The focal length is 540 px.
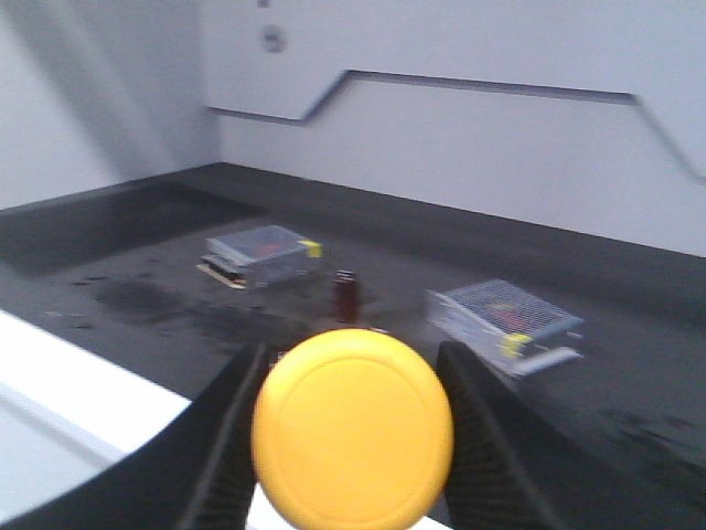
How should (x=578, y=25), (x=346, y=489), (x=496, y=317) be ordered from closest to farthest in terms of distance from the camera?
(x=346, y=489) < (x=496, y=317) < (x=578, y=25)

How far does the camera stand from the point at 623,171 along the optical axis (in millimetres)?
905

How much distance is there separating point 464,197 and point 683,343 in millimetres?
508

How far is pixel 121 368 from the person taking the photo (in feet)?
1.646

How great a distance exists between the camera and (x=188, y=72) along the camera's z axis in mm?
1191

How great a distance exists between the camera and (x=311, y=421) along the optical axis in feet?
0.330

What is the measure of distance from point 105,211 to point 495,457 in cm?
95.8

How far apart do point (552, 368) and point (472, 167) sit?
552mm

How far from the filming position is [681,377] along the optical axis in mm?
550

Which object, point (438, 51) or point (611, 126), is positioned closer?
point (611, 126)

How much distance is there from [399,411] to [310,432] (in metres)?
0.017

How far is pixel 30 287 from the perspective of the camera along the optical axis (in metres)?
0.643

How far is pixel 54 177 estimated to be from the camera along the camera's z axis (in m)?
0.981

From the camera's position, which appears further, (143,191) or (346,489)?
(143,191)

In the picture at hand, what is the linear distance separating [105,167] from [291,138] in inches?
15.04

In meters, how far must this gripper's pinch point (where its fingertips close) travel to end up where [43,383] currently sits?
0.399

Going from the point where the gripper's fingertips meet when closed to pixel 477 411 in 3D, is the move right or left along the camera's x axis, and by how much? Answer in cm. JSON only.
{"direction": "right", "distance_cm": 2.0}

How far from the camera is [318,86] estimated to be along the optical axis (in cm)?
110.6

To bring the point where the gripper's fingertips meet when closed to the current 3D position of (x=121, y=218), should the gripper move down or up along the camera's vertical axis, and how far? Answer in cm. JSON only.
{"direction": "up", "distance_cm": 7.7}

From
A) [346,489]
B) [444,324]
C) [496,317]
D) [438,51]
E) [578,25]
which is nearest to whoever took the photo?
[346,489]

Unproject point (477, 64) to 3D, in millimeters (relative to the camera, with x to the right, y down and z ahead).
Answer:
(211, -313, 944)

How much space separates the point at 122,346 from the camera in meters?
0.537

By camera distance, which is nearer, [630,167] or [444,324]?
[444,324]

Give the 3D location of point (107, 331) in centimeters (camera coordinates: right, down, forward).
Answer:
(-25.0, 8.6, 55.9)

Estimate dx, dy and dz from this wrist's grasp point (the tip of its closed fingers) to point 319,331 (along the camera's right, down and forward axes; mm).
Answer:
(-37, 61, 466)

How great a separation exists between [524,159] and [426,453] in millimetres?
944

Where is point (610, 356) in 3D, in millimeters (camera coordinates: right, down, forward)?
(270, 115, 580)
